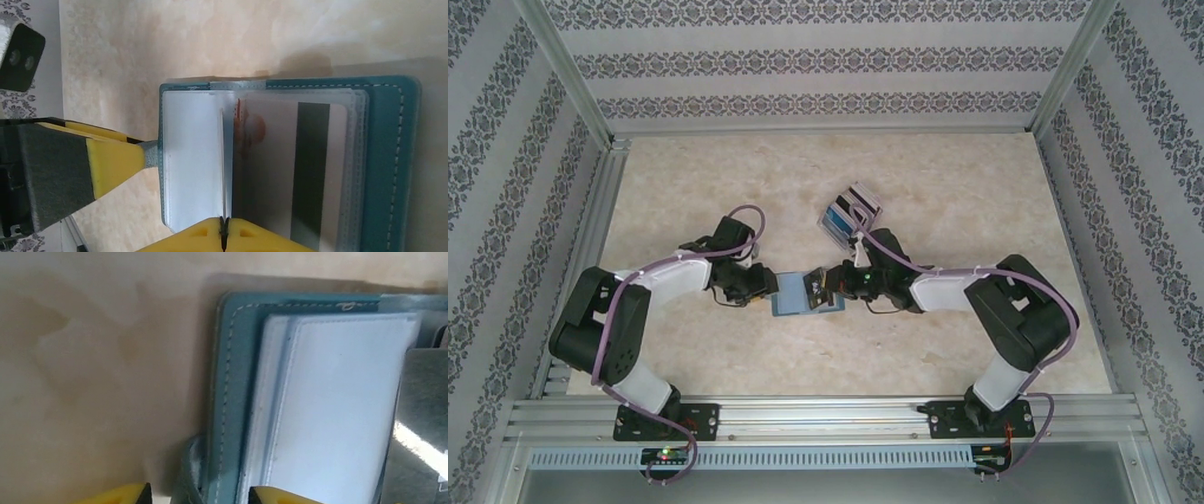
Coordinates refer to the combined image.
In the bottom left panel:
[INFO] the black card @ 444,460 left-right relation to gripper: right
[INFO] axial distance tip to the black card @ 444,460 (m): 0.033
